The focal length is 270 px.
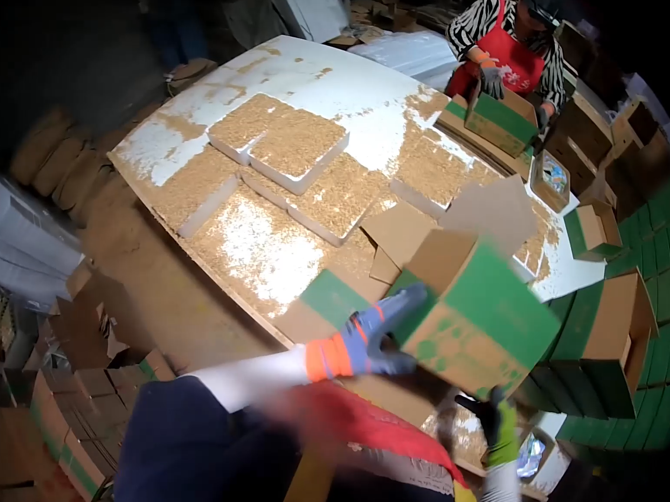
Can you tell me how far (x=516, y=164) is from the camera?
80.4 cm

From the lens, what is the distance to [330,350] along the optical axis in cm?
34.9

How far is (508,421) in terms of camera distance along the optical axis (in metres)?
0.30

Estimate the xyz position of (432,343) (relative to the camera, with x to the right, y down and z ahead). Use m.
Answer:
(0.128, 0.120, 0.316)

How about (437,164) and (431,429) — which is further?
(437,164)

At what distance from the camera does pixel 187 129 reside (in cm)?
84.1

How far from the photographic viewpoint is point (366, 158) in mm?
829

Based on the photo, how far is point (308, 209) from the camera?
0.67 metres

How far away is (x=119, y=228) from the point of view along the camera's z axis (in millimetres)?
1424

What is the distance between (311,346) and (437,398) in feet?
1.42

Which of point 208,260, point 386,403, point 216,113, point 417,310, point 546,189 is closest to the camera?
point 417,310

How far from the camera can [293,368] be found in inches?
12.84

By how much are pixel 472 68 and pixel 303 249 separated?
101.4 cm

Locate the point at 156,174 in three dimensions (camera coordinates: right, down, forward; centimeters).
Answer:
(-64.4, -28.5, 78.0)

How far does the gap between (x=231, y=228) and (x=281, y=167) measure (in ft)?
0.77

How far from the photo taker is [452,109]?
2.891 ft

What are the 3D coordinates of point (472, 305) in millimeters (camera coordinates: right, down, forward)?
(181, 71, 309)

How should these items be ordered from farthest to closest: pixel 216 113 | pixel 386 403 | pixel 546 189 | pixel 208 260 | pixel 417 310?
pixel 216 113, pixel 546 189, pixel 208 260, pixel 386 403, pixel 417 310

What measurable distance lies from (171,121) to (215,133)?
45.7 centimetres

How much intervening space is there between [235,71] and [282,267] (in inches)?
41.26

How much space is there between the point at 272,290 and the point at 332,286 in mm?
162

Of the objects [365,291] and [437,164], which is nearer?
[365,291]

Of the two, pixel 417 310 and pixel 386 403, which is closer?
pixel 417 310
